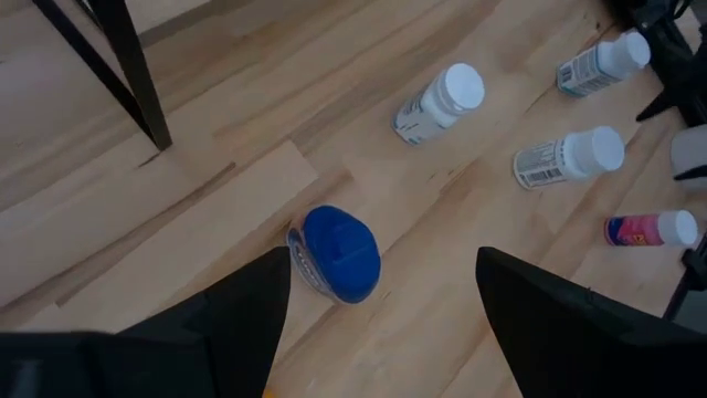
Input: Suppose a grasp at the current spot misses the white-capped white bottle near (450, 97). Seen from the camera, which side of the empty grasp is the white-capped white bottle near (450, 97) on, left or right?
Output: right
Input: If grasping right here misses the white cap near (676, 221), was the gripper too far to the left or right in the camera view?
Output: left
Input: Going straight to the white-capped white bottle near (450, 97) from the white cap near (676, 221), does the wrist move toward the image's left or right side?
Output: left
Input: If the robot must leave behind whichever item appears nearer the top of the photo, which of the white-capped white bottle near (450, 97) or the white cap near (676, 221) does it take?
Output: the white cap
